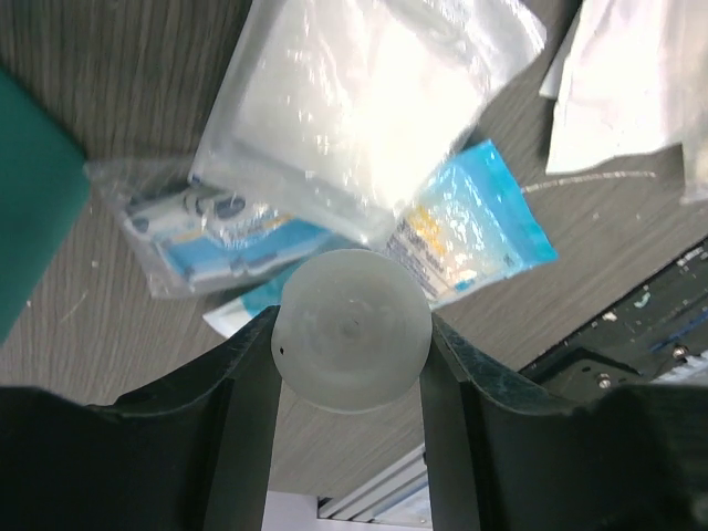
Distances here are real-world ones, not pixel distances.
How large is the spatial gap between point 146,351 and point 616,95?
0.287 metres

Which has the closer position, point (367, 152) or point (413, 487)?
point (367, 152)

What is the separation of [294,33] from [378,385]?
116 mm

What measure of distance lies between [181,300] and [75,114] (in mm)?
111

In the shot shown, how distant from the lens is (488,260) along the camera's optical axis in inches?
8.72

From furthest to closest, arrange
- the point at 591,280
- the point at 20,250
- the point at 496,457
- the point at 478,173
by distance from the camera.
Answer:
the point at 591,280, the point at 478,173, the point at 20,250, the point at 496,457

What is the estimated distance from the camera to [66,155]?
165mm

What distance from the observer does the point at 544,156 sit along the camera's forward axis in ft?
0.630

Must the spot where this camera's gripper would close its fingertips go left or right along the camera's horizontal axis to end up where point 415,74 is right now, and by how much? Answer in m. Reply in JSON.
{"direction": "right", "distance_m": 0.024}

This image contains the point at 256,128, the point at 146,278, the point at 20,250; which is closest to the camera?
the point at 20,250

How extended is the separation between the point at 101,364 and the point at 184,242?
144 mm

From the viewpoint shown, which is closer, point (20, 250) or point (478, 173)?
point (20, 250)

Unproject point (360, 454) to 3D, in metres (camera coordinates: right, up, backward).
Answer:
(0.006, -0.179, -0.415)

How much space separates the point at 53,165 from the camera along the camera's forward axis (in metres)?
0.157

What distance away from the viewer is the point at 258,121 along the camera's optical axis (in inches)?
6.25

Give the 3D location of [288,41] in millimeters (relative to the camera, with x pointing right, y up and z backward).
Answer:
(-22, 76, -145)

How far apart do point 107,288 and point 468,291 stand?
7.76 inches

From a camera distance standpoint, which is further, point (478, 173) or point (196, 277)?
point (196, 277)

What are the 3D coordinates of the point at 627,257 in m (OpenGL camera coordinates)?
(0.154, 0.006, -0.241)

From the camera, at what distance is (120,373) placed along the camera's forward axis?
29.3 cm

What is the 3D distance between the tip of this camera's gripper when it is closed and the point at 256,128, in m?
0.077

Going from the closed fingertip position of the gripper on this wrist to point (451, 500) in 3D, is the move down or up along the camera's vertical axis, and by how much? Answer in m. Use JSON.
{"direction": "down", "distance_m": 0.031}

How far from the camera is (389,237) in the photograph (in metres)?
0.207

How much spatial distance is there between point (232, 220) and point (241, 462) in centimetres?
12.1

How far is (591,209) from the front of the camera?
215 mm

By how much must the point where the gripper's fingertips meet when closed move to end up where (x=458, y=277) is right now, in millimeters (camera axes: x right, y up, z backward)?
(57, 12, -80)

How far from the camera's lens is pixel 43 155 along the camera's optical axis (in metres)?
0.154
